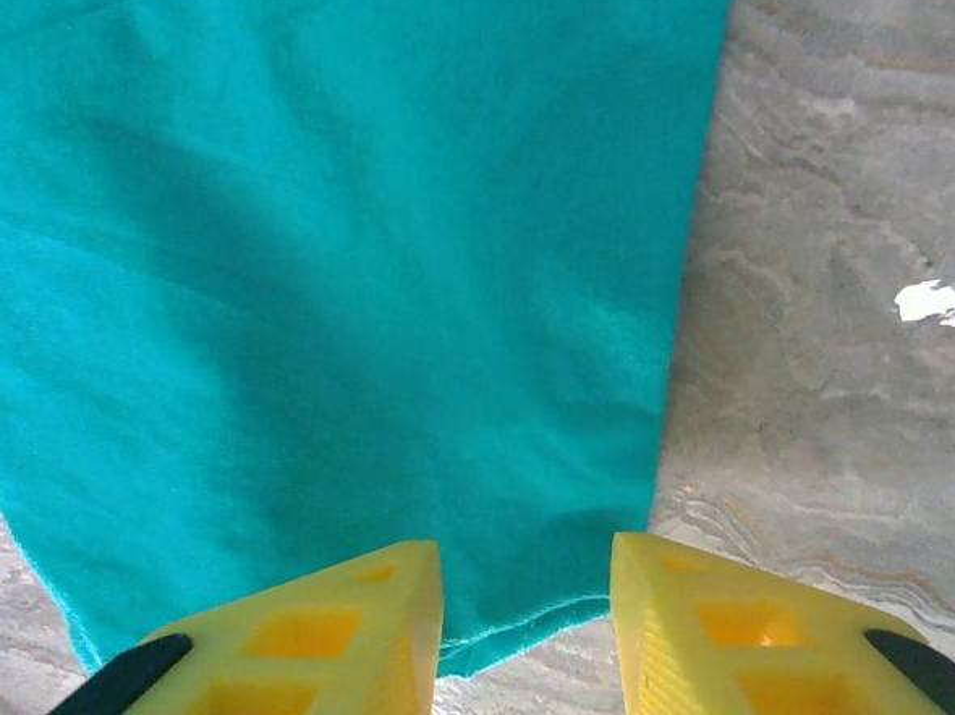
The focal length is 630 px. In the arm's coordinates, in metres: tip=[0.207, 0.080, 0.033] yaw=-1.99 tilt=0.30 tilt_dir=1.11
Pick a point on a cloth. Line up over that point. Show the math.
Cloth: at (347, 196)
Where the gripper would land: (559, 483)
Error right in the picture ≈ -0.034 m
Error up in the picture ≈ 0.049 m
Picture right, in the arm's axes = (cos(yaw), sin(yaw)) = (cos(-1.99), sin(-1.99)) = (-0.407, -0.913)
Picture up, in the arm's axes = (-sin(yaw), cos(yaw)) = (0.913, -0.407)
Move = error right * picture right + error up * picture up = -0.034 * (-0.407, -0.913) + 0.049 * (0.913, -0.407) = (0.059, 0.011) m
Goal = tip + move = (0.207, 0.080) + (0.059, 0.011) = (0.266, 0.091) m
Distance to move = sqrt(0.059^2 + 0.011^2) = 0.060 m
Lined up before moving (within 0.02 m)? 0.060 >= 0.02, so no
